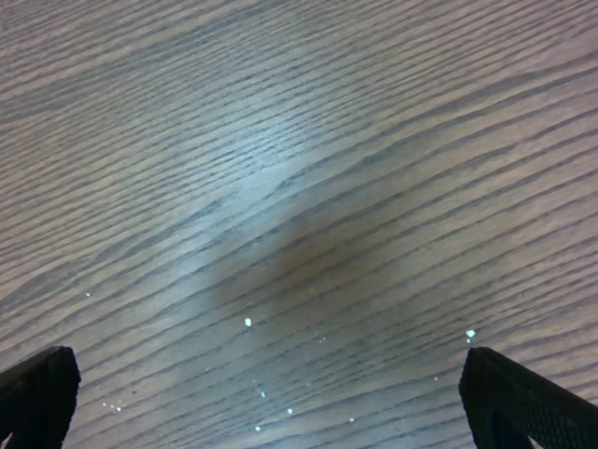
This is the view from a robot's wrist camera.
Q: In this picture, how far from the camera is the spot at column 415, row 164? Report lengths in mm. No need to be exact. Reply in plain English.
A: Around 215 millimetres.
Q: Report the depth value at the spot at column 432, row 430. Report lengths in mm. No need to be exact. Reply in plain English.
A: I'd estimate 220 millimetres.
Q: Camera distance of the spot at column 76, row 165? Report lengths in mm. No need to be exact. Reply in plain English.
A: Roughly 211 millimetres.
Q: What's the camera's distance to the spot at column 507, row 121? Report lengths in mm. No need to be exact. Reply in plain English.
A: That's 215 millimetres.
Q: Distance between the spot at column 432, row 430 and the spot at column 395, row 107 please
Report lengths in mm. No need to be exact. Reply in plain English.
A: I'd say 171 millimetres.
